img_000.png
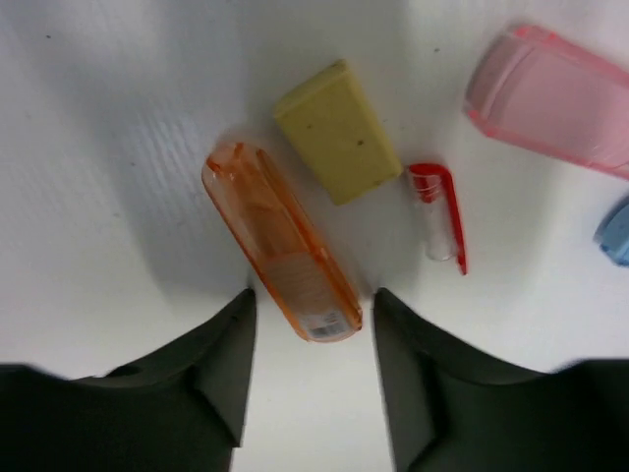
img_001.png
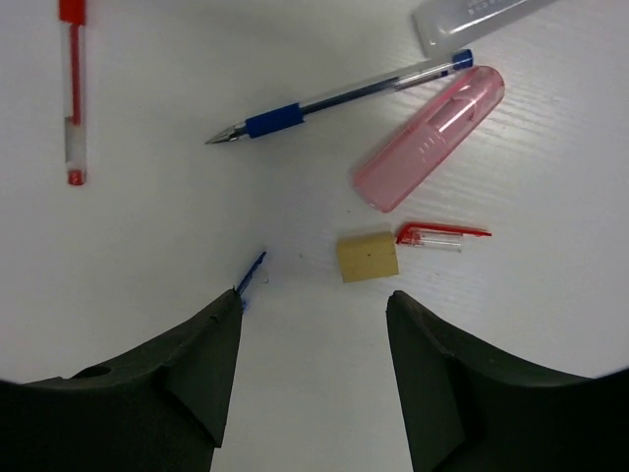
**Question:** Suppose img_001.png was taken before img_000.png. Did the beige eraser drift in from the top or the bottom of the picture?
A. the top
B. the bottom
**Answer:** B.

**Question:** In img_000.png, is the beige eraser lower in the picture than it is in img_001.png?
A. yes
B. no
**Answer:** B.

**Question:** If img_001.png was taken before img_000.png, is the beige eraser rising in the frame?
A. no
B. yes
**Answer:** B.

